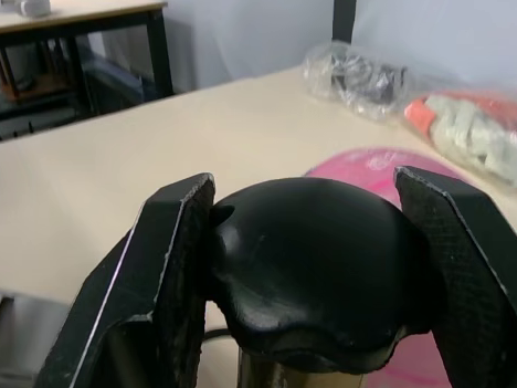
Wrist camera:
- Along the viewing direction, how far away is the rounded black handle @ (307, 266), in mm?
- 71 mm.
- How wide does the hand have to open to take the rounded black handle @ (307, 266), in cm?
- My estimate is 4.2 cm.
